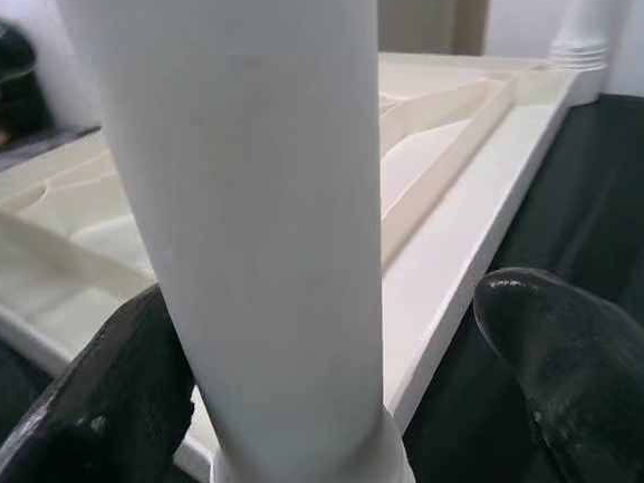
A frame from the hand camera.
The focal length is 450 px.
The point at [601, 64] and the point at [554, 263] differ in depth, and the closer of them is the point at [554, 263].
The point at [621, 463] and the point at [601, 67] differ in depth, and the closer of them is the point at [621, 463].
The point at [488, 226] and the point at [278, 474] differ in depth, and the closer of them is the point at [278, 474].
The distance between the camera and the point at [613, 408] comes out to 6.3cm.
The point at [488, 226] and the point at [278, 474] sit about 17.2cm from each other.
